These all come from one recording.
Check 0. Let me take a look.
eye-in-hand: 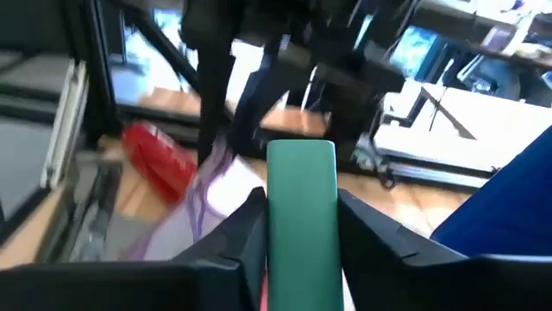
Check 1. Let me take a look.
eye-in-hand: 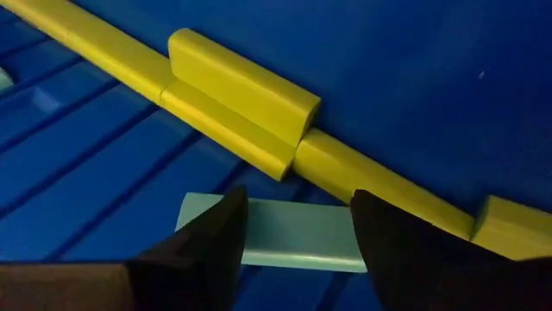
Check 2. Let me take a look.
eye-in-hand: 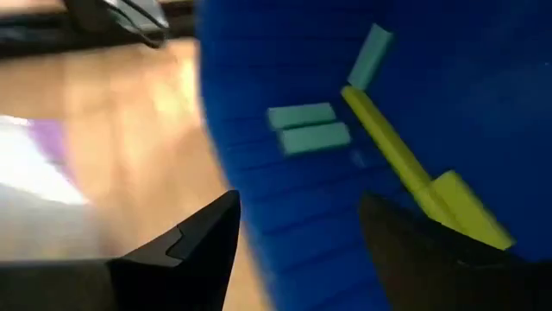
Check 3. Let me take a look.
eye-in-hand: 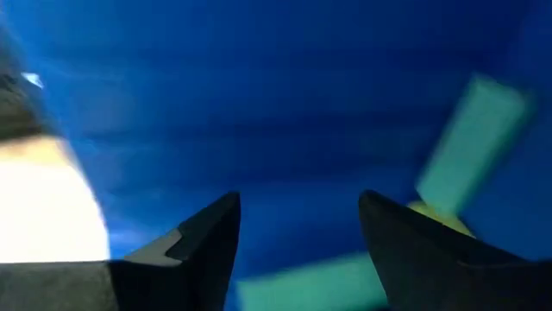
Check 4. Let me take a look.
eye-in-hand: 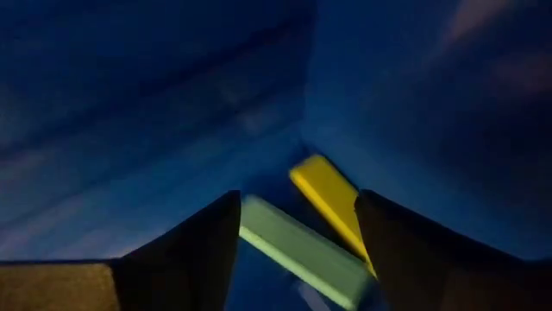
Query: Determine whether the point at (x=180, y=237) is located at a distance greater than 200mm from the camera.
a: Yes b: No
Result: b
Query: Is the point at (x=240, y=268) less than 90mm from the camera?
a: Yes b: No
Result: b
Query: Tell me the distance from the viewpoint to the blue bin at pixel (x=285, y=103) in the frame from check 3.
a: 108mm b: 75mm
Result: a
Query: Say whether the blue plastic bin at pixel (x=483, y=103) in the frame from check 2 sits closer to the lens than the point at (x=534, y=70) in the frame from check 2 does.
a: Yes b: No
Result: b
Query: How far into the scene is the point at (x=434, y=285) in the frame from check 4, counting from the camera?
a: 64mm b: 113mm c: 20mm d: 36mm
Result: a
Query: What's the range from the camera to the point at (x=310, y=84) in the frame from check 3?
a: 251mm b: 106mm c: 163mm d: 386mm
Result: b
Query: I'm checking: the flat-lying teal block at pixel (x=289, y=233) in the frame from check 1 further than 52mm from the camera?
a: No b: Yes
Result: b
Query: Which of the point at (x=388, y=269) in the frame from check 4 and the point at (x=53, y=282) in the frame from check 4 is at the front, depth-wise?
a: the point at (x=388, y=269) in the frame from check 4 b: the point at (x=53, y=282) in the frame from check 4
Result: b
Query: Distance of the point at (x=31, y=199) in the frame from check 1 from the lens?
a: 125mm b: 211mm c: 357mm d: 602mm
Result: a
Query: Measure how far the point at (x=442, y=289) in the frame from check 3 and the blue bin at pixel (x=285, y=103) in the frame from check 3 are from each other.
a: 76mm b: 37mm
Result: a
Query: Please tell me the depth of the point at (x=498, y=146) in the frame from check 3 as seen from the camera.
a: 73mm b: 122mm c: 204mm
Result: b
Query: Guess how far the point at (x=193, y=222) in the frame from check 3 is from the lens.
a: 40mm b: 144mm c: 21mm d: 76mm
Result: d
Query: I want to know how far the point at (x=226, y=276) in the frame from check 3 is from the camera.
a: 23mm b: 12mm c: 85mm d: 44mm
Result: c
